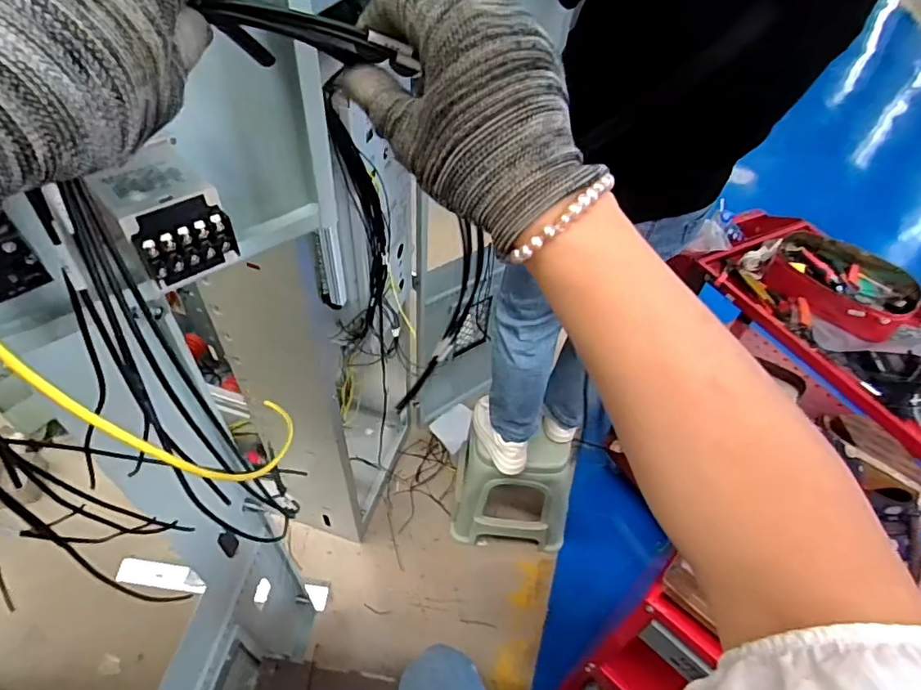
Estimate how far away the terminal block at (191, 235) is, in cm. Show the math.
Opposite edges: (139, 257), (230, 221)
Actual span ≈ 4.8 cm
Apparent span = √((230 - 139)² + (257 - 221)²) = 98 px
Focal length ≈ 520 px
Distance = focal length · actual span / apparent span = 520 · 4.8 / 98 = 25.5 cm
